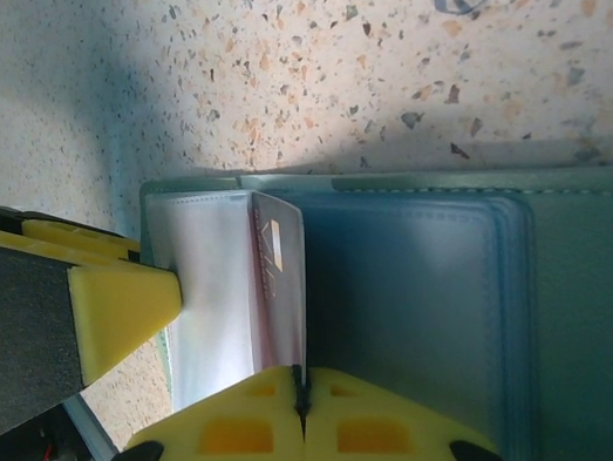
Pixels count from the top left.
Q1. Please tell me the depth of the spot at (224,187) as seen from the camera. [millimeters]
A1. 143 millimeters.

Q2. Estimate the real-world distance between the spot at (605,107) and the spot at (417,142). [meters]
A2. roughly 0.032 meters

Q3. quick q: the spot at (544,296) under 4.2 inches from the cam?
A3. Yes.

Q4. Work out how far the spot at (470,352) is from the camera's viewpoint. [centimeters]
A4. The depth is 8.5 centimeters.

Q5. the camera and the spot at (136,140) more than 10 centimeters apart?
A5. Yes.

